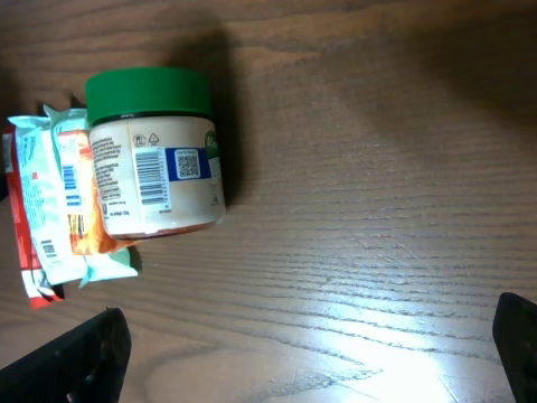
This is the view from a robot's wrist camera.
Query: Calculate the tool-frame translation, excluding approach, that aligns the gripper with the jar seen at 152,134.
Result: left: 7.5 cm, up: 2.6 cm
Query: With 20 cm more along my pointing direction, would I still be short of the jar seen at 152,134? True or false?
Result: false
